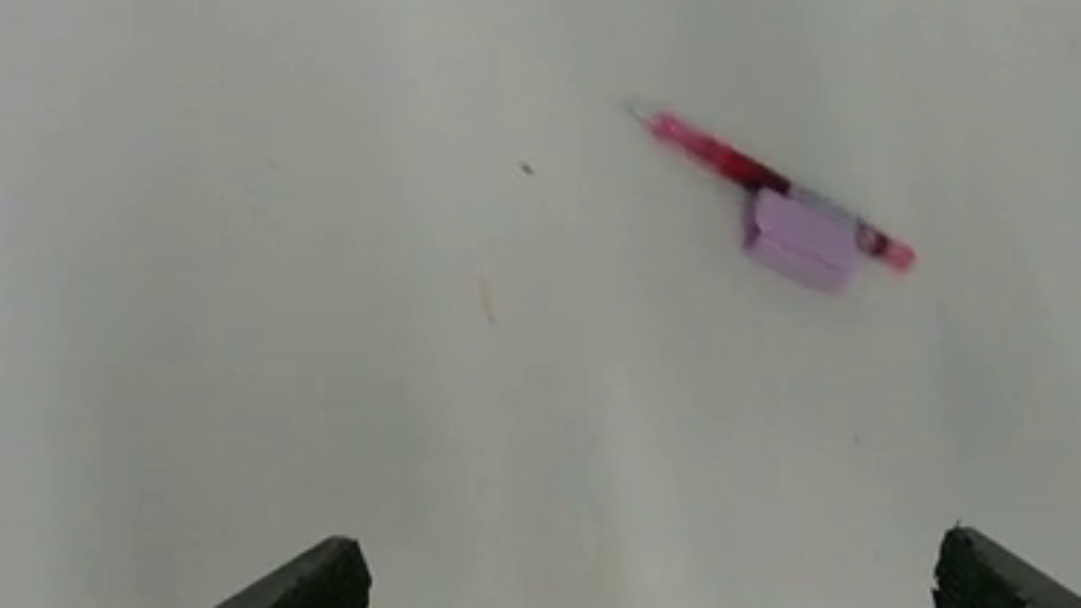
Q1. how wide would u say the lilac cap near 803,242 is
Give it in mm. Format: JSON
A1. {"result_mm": 26}

